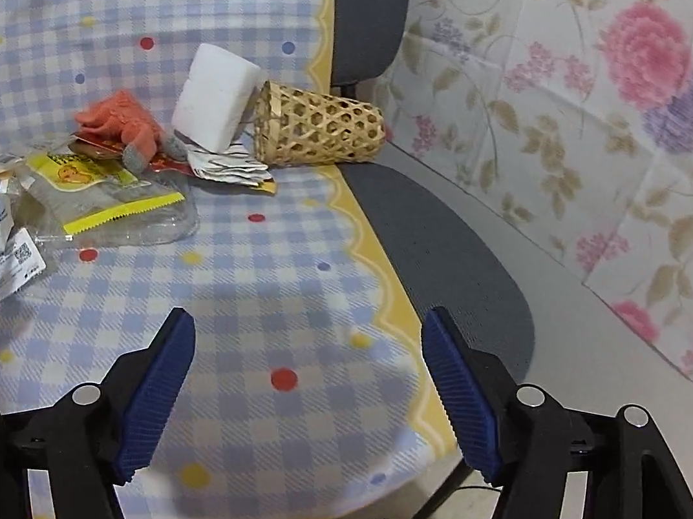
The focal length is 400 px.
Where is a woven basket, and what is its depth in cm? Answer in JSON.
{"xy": [300, 128], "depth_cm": 39.8}
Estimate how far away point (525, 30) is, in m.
0.391
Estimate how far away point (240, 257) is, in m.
0.305
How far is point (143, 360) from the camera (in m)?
0.087
